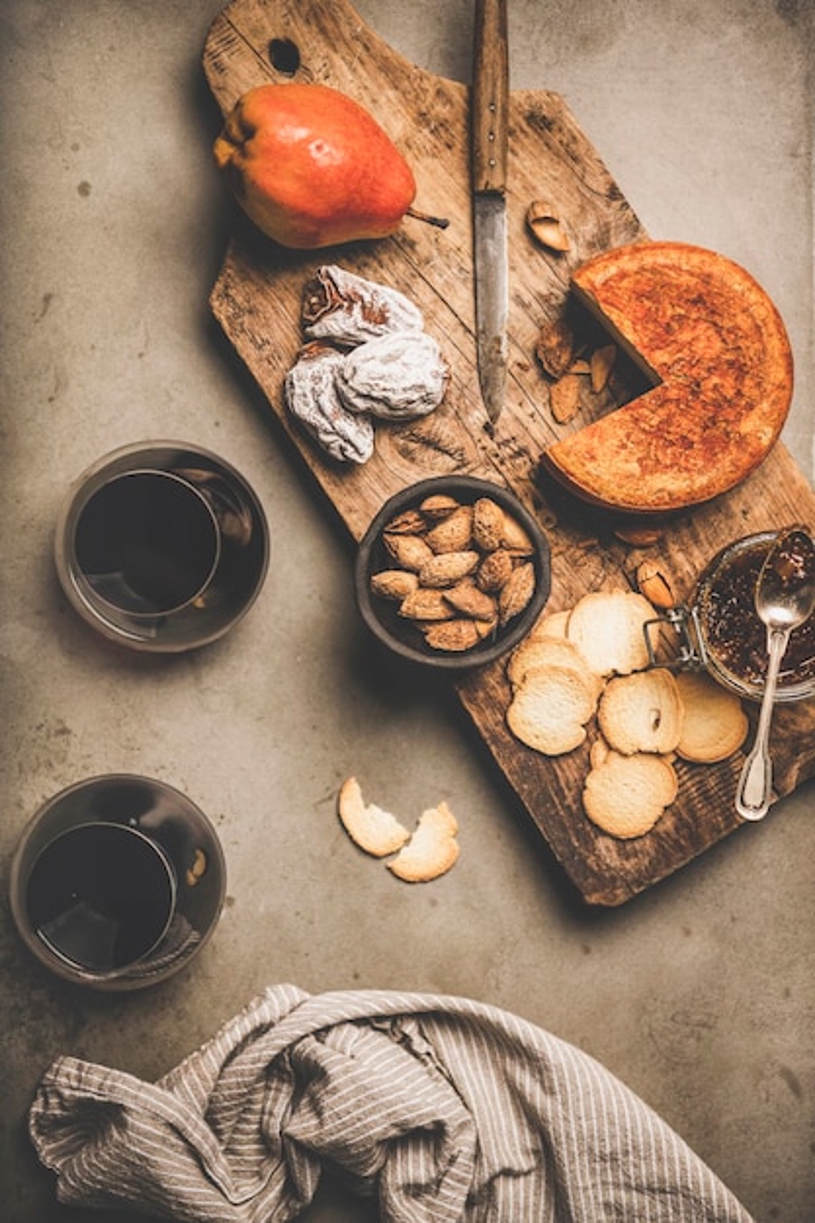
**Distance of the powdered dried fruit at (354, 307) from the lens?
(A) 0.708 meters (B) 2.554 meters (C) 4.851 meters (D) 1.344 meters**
(A)

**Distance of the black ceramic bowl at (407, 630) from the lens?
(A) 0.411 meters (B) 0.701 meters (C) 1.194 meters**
(B)

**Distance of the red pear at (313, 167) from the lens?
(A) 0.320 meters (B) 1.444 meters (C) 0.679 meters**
(C)

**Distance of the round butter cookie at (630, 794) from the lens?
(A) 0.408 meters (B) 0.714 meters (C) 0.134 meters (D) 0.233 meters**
(B)

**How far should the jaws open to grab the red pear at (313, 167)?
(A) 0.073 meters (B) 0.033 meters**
(A)

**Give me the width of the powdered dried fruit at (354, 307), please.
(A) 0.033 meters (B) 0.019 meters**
(A)

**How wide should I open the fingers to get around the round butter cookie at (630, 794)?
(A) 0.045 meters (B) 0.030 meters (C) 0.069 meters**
(A)

